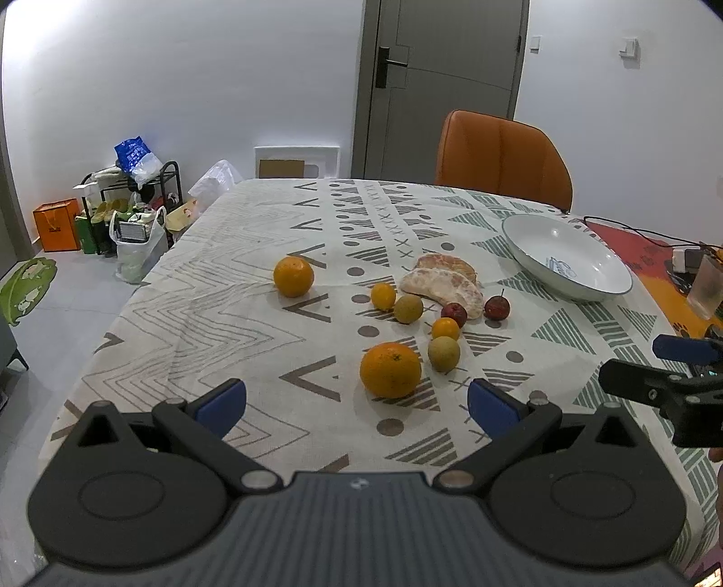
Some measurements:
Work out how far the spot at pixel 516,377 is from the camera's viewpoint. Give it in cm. Maybe 26.0 cm.
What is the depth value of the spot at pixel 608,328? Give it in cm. I'd say 32.6 cm.
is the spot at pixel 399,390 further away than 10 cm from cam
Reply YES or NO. YES.
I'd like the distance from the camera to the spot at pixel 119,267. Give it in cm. 150.9 cm or so.
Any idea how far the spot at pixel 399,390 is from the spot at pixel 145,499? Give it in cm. About 19.5 cm, straight-line.
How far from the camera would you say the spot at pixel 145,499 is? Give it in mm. It's about 45 mm away.
